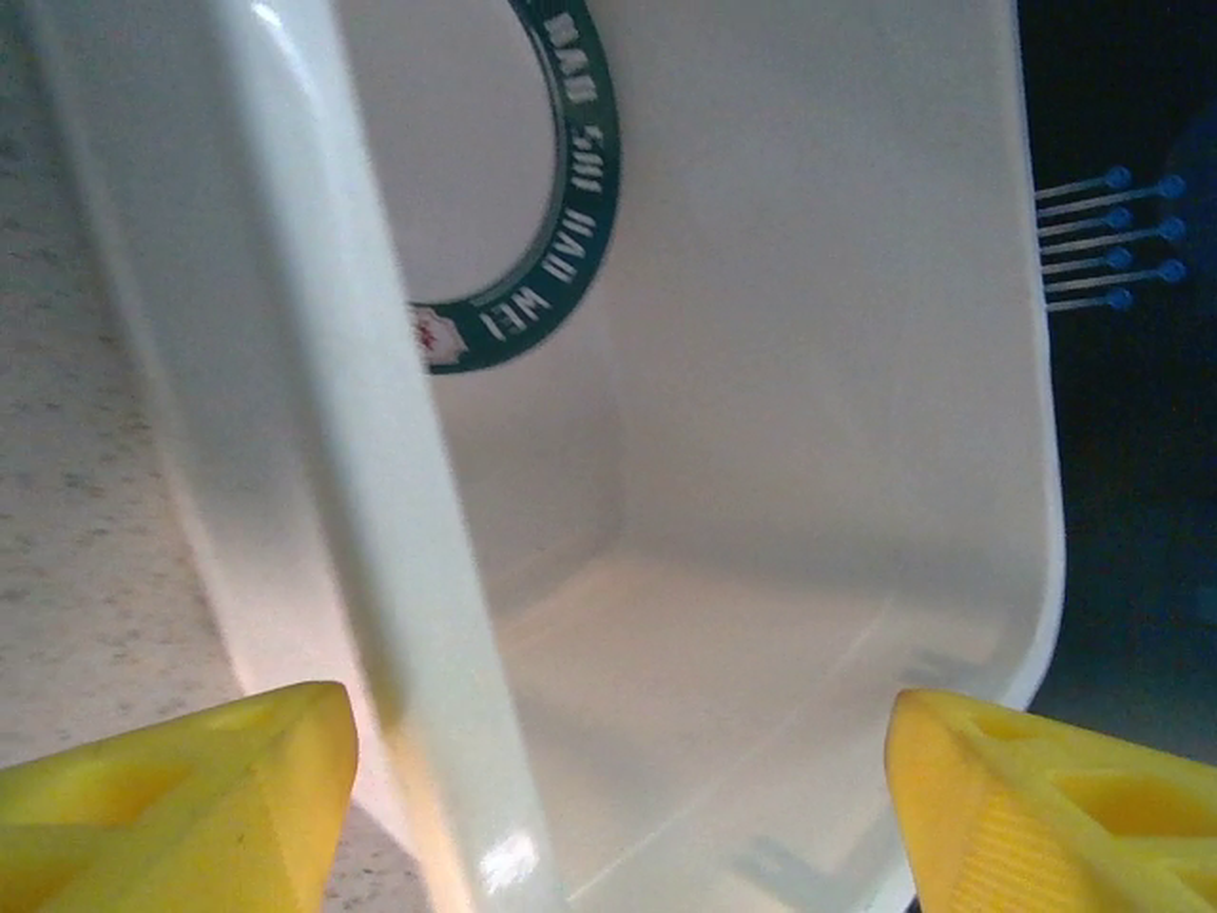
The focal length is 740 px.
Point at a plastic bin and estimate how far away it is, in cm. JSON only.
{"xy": [757, 505], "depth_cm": 30.0}
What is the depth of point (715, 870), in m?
0.168
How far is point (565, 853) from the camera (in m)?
0.177
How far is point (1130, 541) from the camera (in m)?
0.670
